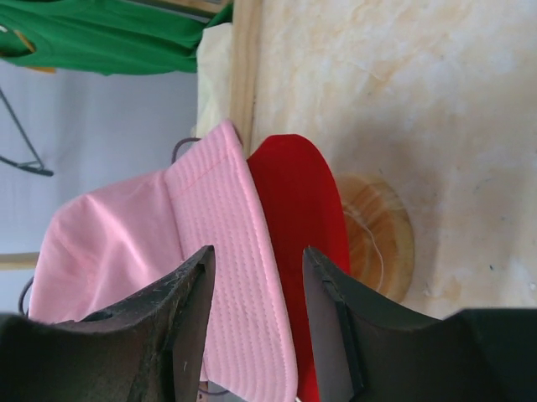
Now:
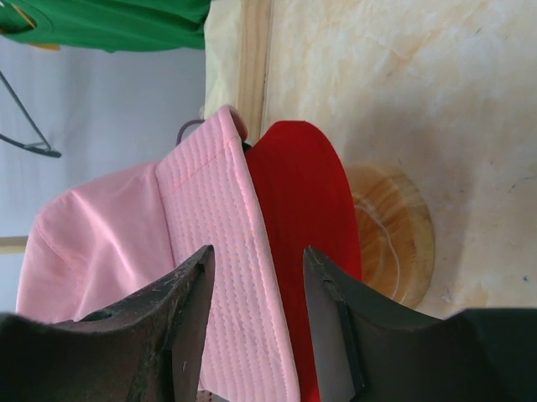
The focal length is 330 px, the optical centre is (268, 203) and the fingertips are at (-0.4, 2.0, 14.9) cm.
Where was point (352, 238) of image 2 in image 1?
[342, 240]
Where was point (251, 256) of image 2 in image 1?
[253, 246]
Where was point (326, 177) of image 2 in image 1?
[316, 181]
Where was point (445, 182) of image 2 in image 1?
[420, 187]
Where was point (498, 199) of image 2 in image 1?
[465, 199]
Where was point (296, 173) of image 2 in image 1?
[289, 177]
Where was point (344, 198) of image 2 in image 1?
[334, 203]
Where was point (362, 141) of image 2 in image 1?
[347, 155]
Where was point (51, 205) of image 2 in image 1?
[66, 209]
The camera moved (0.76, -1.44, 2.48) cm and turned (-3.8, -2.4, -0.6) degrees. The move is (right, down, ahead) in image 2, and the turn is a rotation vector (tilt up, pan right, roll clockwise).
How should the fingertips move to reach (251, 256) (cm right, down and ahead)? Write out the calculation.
Match in image 1: (253, 246)
Lens distortion: small
Without the rotation = (253, 246) rotated by (3.8, 2.4, 0.6) degrees = (267, 224)
Parallax in y = 224 - 256 = -32 px
Pixels from centre = 224 - 203 = 21 px
Depth = (focal length * move down - pixels from centre * move ahead) / parallax = (330 * (-1.44) - 21 * 2.48) / (-32) = (-475.2 - 52.08) / (-32) = -527.28 / (-32) = 16.5 cm
Right of the camera = (x - centre x) * depth / focal length = (251 - 268) * 16.5 / 330 = -0.8 cm
Down from the camera = (y - centre y) * depth / focal length = (256 - 203) * 16.5 / 330 = 2.6 cm
From the fingertips = (right, down, depth) - fingertips = (-0.8, 2.6, 16.5) - (-0.4, 2.0, 14.9) = (-0.4, 0.6, 1.6) cm
Between the fingers? maybe
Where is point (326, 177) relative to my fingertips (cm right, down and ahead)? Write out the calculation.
Match in image 1: (316, 181)
Lens distortion: small
Without the rotation = (316, 181) rotated by (3.8, 2.4, 0.6) degrees = (331, 159)
Parallax in y = 159 - 177 = -18 px
Pixels from centre = 159 - 203 = -44 px
Depth = (focal length * move down - pixels from centre * move ahead) / parallax = (330 * (-1.44) - (-44) * 2.48) / (-18) = (-475.2 - (-109.12)) / (-18) = -366.08 / (-18) = 20.3 cm
Right of the camera = (x - centre x) * depth / focal length = (326 - 268) * 20.3 / 330 = 3.6 cm
Down from the camera = (y - centre y) * depth / focal length = (177 - 203) * 20.3 / 330 = -1.6 cm
From the fingertips = (right, down, depth) - fingertips = (3.6, -1.6, 20.3) - (-0.4, 2.0, 14.9) = (4.0, -3.6, 5.4) cm
Between the fingers? no
